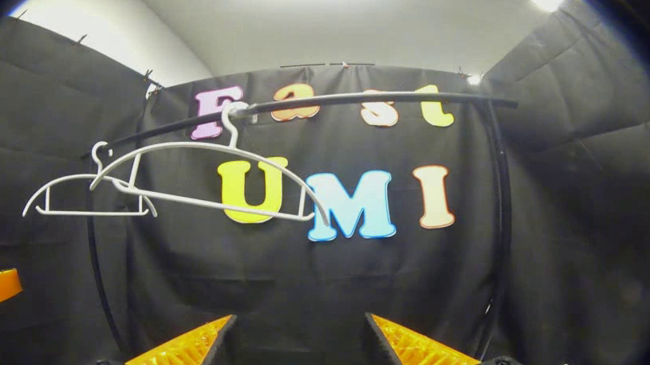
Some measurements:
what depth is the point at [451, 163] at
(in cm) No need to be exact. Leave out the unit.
83

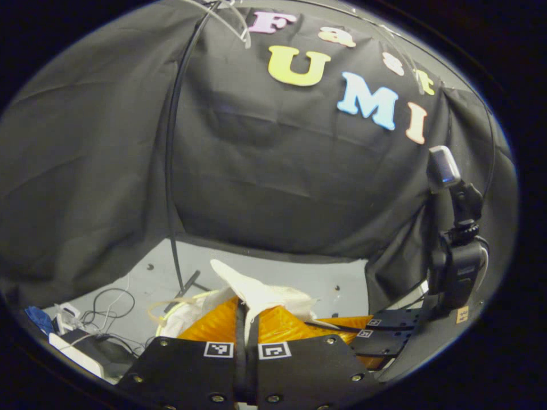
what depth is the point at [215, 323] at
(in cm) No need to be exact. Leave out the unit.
8

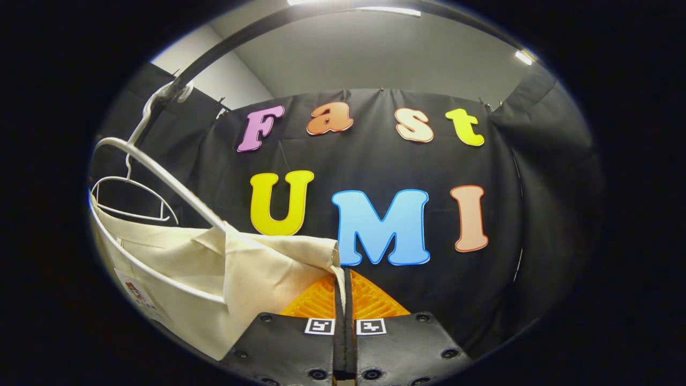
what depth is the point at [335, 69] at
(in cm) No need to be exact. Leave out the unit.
151

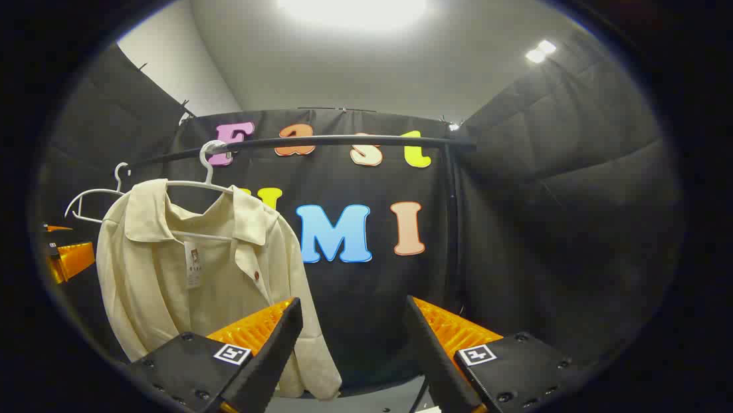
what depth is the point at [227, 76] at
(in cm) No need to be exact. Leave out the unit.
158

